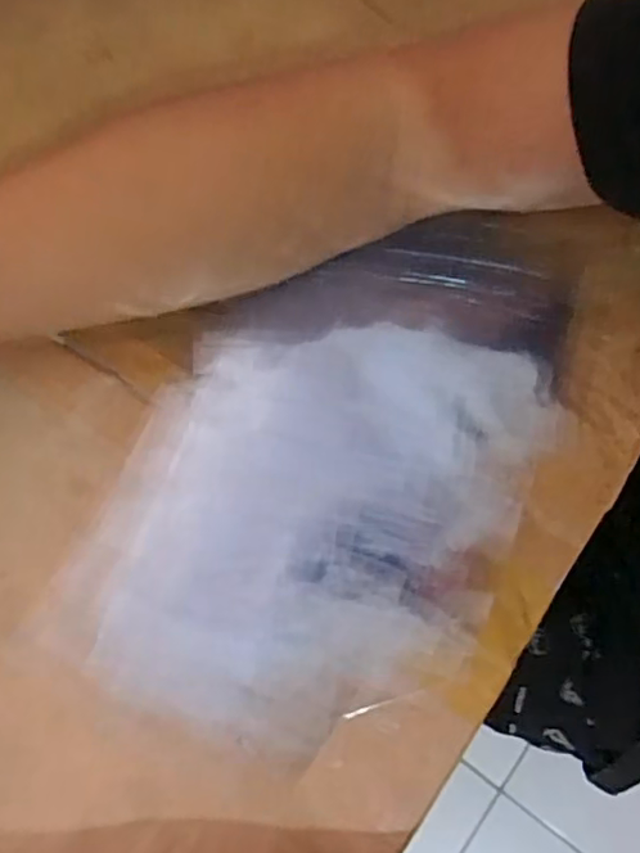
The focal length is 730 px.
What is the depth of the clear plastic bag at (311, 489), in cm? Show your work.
Edges: (496, 218), (206, 739)
Physical span: about 25.9 cm
Span in the image = sqrt((496 - 206)^2 + (739 - 218)^2) = 596 px
Depth = focal length * physical span / span in the image = 730 * 25.9 / 596 = 31.7 cm
